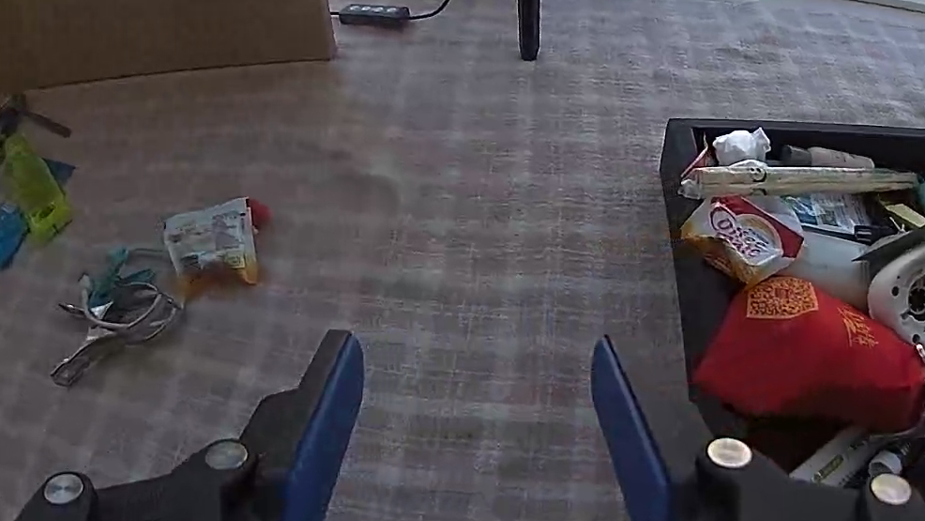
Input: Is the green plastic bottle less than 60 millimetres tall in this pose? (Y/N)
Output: Y.
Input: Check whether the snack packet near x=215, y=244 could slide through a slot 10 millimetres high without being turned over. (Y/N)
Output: N.
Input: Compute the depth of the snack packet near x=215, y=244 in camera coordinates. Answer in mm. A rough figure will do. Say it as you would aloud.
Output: Three hundred thirty-six millimetres.
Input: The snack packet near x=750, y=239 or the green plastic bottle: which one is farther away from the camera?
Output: The green plastic bottle.
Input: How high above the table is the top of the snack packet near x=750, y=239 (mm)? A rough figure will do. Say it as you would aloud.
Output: Sixty-one millimetres.
